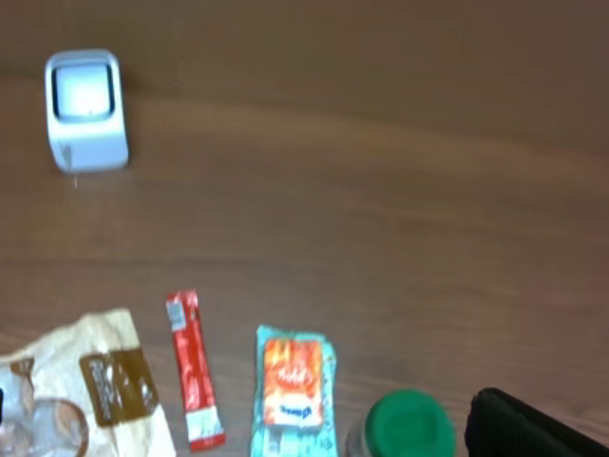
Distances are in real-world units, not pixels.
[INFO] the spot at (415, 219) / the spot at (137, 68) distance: 418 mm
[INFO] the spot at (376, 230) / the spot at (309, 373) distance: 220 mm
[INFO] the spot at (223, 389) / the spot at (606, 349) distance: 401 mm
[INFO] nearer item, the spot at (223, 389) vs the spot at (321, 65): The spot at (223, 389)
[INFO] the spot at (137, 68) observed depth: 649 mm
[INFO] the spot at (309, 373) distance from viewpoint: 435 mm
